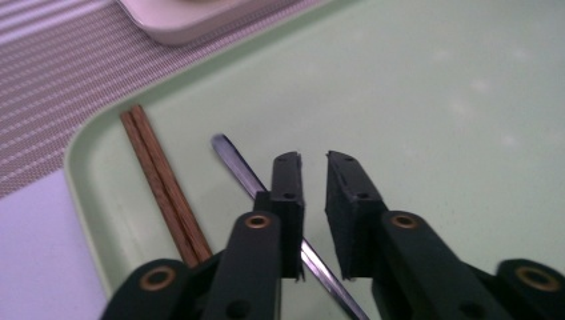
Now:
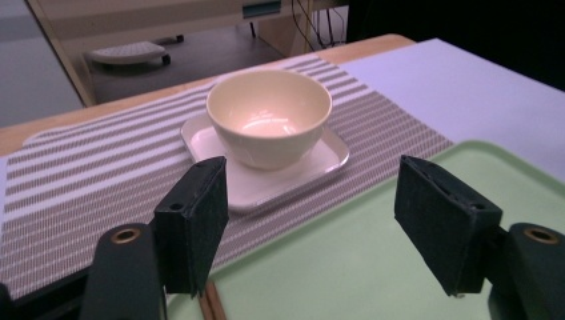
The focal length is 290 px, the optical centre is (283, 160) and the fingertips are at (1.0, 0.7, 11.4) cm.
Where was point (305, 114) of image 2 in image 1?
out of view
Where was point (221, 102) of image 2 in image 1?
out of view
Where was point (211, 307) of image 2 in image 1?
[136, 127]
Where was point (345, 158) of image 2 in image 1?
out of view
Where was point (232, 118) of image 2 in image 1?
out of view
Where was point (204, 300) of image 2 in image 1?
[127, 119]
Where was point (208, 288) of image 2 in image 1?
[134, 110]
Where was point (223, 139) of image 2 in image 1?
out of view
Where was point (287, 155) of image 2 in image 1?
out of view
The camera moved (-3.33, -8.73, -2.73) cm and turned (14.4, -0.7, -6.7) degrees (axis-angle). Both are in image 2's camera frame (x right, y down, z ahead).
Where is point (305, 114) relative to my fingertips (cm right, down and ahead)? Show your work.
Same point in image 1: out of view, so can't triangulate
Estimated depth: about 32.2 cm
Right of the camera = (x - centre x) * depth / focal length = (305 - 283) * 32.2 / 290 = 2.4 cm
Down from the camera = (y - centre y) * depth / focal length = (114 - 160) * 32.2 / 290 = -5.1 cm
From the fingertips = (right, down, depth) - fingertips = (2.4, -5.1, 32.2) - (1.0, 0.7, 11.4) = (1.4, -5.8, 20.8) cm
If I closed now, would that point be between the fingertips? no
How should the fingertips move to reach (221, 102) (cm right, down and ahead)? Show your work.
Same point in image 1: out of view, so can't triangulate
Estimated depth: about 29.7 cm
Right of the camera = (x - centre x) * depth / focal length = (221 - 283) * 29.7 / 290 = -6.3 cm
Down from the camera = (y - centre y) * depth / focal length = (102 - 160) * 29.7 / 290 = -5.9 cm
From the fingertips = (right, down, depth) - fingertips = (-6.3, -5.9, 29.7) - (1.0, 0.7, 11.4) = (-7.3, -6.6, 18.3) cm
If I closed now, would that point be between the fingertips? no
